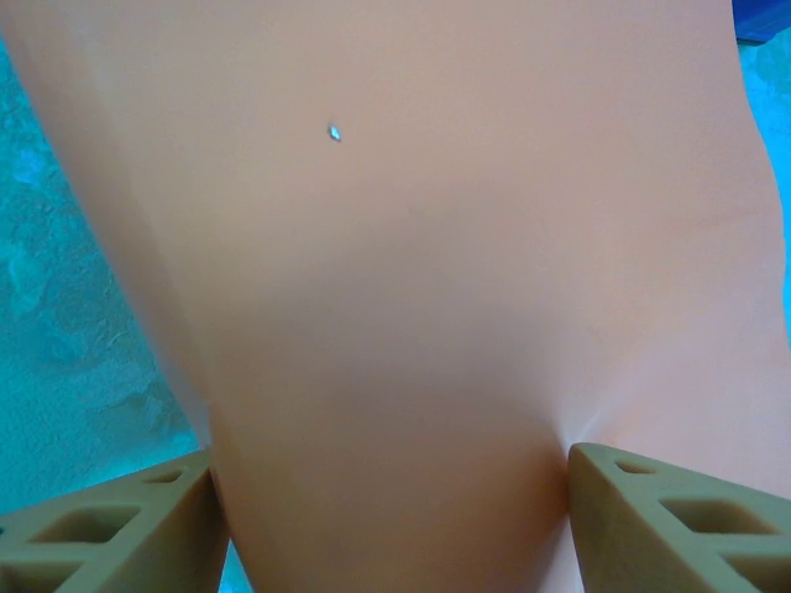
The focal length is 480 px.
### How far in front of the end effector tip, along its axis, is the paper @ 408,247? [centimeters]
About 2.3 centimeters along the axis.

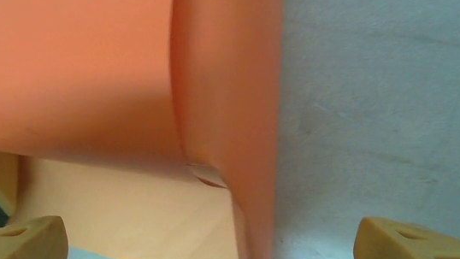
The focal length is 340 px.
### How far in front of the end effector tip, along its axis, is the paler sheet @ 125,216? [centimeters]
About 5.1 centimeters along the axis.

